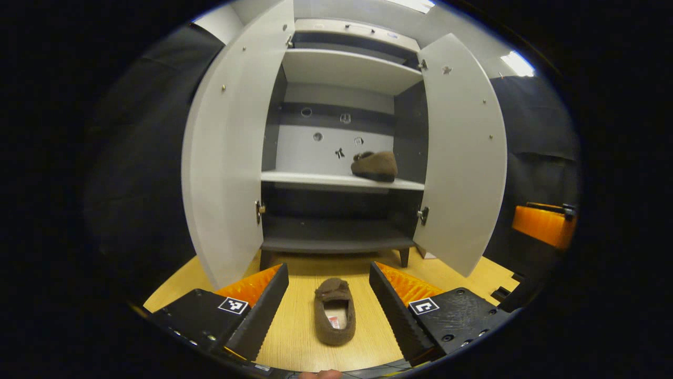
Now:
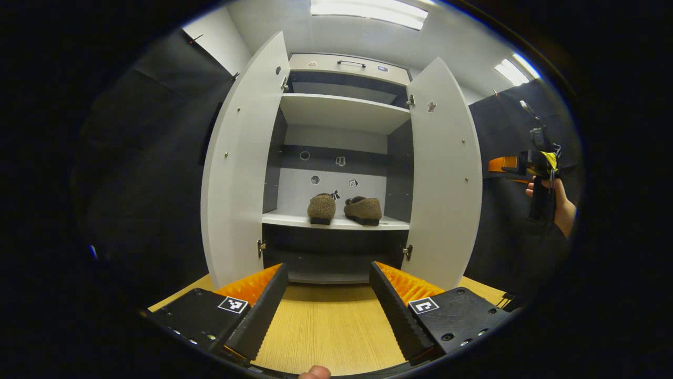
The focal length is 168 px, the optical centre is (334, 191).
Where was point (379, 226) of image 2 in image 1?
[394, 184]
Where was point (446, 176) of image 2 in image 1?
[465, 134]
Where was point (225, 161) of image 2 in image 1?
[222, 96]
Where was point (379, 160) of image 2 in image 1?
[386, 120]
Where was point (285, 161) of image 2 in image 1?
[285, 118]
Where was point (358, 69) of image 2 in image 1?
[367, 33]
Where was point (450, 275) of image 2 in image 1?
[472, 245]
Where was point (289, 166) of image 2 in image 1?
[289, 122]
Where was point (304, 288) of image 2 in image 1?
[307, 258]
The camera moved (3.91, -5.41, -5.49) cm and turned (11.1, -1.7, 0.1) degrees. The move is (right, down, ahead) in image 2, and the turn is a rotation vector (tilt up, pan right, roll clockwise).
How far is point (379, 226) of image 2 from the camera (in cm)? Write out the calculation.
Match in image 1: (394, 184)
Lens distortion: small
With the camera's turn undone = (394, 184) rotated by (-11.1, 1.7, -0.1) degrees = (400, 217)
Parallax in x = 400 - 379 = 21 px
Pixels from centre = 400 - 334 = 66 px
Depth = (focal length × move right - pixels from centre × move ahead) / parallax = (168 × 3.91 - 66 × (-5.49)) / 21 = (656.88 - (-362.34)) / 21 = 1019.22 / 21 = 48.5 cm
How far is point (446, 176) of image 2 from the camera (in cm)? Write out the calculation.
Match in image 1: (465, 134)
Lens distortion: too large to triangulate
Depth by eye ≈ 36.0 cm
